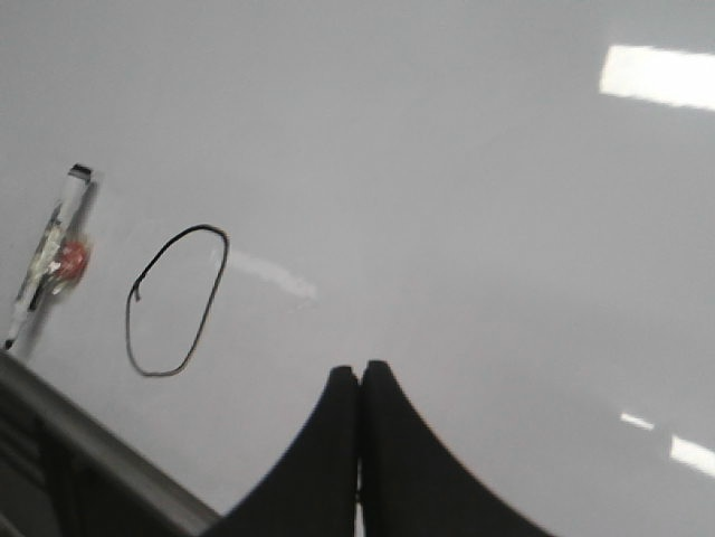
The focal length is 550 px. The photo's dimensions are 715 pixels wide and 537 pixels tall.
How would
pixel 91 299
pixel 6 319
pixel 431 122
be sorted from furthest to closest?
pixel 6 319
pixel 91 299
pixel 431 122

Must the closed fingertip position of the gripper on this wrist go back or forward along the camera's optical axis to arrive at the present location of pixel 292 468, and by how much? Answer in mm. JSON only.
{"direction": "back", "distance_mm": 41}

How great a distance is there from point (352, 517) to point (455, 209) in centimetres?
25.3

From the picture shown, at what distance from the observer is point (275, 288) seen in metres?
0.342

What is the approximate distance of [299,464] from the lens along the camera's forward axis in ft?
0.253

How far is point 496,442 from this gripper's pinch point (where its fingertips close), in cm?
18.4

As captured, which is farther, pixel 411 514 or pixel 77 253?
pixel 77 253

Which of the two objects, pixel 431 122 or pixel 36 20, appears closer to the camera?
pixel 431 122

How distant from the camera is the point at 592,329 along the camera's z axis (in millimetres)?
268

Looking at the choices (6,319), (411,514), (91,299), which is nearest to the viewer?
(411,514)

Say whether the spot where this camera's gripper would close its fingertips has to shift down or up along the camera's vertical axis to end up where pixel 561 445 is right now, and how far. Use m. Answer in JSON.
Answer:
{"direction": "down", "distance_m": 0.059}

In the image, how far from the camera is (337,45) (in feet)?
1.172

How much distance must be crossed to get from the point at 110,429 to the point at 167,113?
8.85 inches

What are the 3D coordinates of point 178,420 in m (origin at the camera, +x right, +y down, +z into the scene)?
(-0.117, 0.104, 0.352)

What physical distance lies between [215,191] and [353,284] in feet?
0.407

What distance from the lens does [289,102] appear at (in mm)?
363

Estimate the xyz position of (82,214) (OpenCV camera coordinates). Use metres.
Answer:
(-0.213, -0.032, 0.419)

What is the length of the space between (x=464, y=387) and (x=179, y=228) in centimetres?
22.1

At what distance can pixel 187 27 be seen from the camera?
1.355 ft

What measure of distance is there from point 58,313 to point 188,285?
11.8 centimetres

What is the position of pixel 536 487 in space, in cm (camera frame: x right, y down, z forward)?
(8.5, 11.1, 26.6)

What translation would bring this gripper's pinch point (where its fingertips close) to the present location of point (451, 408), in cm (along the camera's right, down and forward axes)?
(4.7, 4.8, 17.1)

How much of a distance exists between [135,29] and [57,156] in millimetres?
118

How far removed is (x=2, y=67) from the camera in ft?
1.631

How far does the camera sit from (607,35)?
0.961 ft

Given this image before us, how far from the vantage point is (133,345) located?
0.377 meters

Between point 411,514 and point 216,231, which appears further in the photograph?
point 216,231
